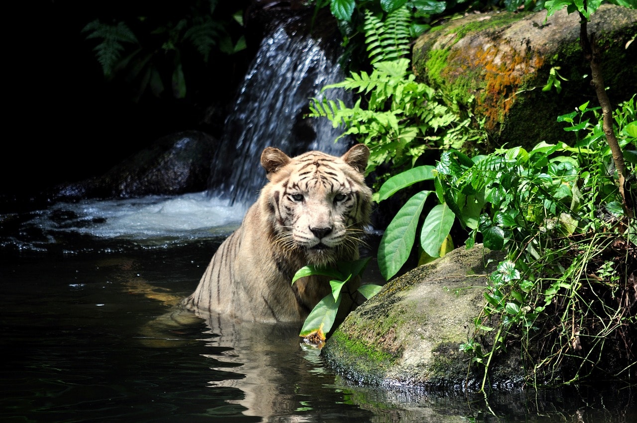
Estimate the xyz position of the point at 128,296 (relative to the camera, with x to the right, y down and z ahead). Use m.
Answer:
(-1.47, 0.66, 5.18)

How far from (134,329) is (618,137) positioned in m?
2.97

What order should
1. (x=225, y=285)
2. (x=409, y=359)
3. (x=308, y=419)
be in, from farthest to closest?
(x=225, y=285) > (x=409, y=359) > (x=308, y=419)

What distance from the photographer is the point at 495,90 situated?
509 centimetres

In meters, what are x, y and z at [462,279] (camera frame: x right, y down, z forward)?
(0.71, 0.33, 3.30)

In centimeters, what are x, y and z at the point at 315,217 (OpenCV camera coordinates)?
(-2, 4, 388)

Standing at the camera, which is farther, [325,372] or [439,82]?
[439,82]

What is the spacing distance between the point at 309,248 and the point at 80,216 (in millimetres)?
5799

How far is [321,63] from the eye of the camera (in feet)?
29.4

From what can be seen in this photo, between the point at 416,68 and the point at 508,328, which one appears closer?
the point at 508,328

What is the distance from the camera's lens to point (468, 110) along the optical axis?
5.30 metres

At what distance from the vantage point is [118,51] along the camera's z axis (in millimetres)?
11375

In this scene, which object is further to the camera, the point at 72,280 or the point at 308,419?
the point at 72,280

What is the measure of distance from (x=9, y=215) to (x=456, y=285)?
728 centimetres

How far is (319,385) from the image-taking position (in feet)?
9.73

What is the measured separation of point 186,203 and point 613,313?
7.46 metres

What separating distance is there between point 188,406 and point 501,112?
3420 mm

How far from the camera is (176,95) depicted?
11.6 metres

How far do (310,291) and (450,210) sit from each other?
108 centimetres

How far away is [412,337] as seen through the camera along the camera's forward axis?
10.0 feet

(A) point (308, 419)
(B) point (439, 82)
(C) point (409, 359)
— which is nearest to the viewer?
(A) point (308, 419)

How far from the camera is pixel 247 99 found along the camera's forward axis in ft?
33.8

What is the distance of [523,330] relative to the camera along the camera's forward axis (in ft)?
9.40
